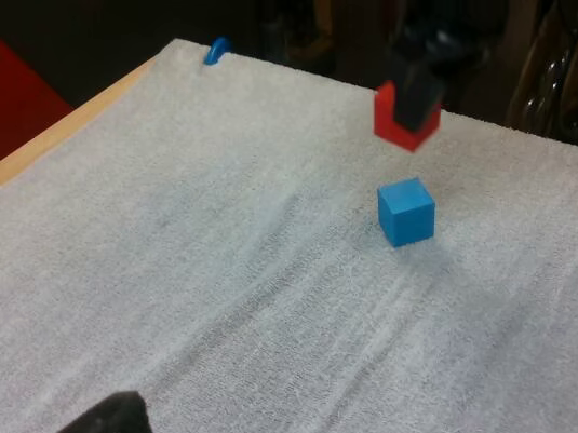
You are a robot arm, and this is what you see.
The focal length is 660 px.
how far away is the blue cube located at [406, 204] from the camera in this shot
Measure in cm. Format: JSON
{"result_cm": 57.0}
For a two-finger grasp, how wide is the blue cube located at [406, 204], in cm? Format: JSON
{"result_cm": 5.4}
